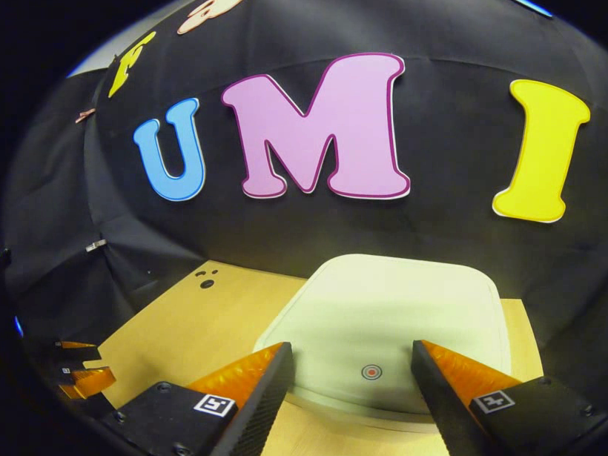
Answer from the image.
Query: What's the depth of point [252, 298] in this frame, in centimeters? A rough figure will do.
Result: 65
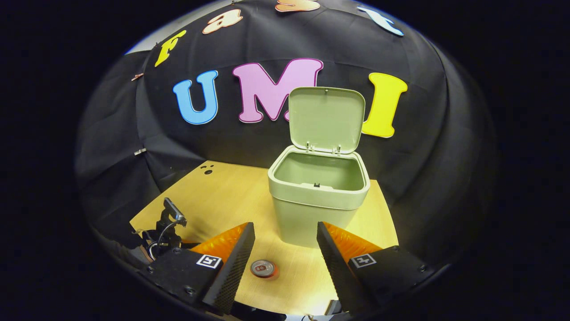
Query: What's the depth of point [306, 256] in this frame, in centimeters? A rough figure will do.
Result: 33
